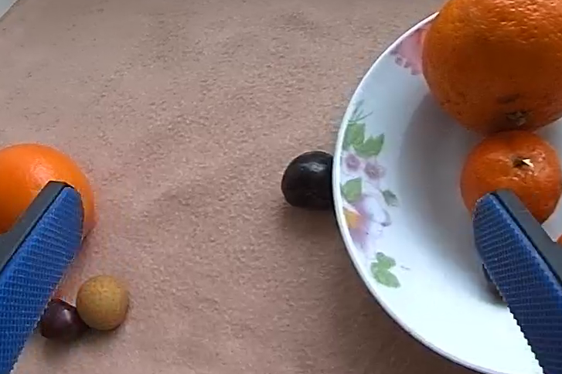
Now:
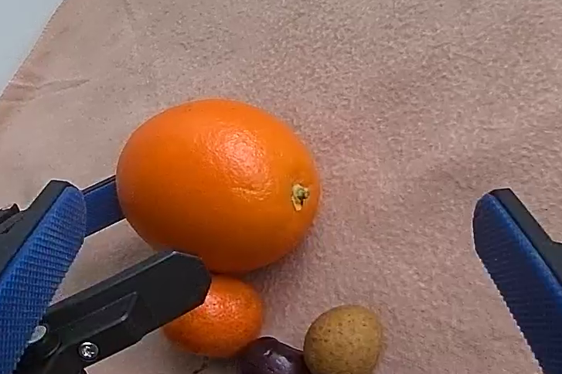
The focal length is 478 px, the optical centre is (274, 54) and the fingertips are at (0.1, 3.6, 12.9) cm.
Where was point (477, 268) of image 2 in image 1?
[191, 255]
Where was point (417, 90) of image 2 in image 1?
[163, 144]
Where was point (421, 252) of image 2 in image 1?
[156, 245]
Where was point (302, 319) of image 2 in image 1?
[77, 286]
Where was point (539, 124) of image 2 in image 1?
[235, 163]
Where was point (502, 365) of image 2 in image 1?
[204, 319]
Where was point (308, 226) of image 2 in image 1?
[89, 232]
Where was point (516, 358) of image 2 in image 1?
[213, 314]
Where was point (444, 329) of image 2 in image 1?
[167, 295]
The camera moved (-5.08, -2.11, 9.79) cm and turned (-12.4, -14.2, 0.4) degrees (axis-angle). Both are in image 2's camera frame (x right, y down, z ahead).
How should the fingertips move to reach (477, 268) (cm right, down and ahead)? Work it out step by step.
Same point in image 1: (191, 255)
Lens distortion: too large to triangulate
Depth by eye ≈ 13.2 cm
Right of the camera ≈ 6.5 cm
Down from the camera ≈ 6.9 cm
Offset = (right, down, depth) - fingertips = (6.5, 6.9, 13.2) - (0.1, 3.6, 12.9) = (6.4, 3.3, 0.3) cm
Would the fingertips close on that exact spot? no
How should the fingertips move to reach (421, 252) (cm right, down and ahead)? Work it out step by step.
Same point in image 1: (156, 245)
Lens distortion: too large to triangulate
Depth by eye ≈ 14.6 cm
Right of the camera ≈ 5.0 cm
Down from the camera ≈ 6.7 cm
Offset = (right, down, depth) - fingertips = (5.0, 6.7, 14.6) - (0.1, 3.6, 12.9) = (4.9, 3.1, 1.7) cm
Would the fingertips close on that exact spot? no
